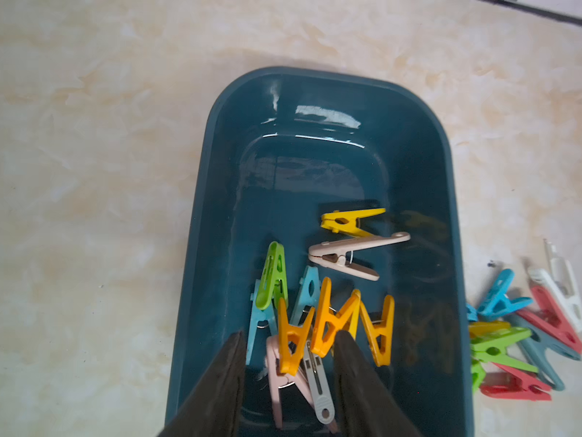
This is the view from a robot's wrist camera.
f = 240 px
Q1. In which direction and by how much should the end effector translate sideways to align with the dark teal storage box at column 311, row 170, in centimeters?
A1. 2.4 centimeters right

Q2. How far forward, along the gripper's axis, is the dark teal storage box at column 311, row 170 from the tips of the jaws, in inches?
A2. 5.6 inches

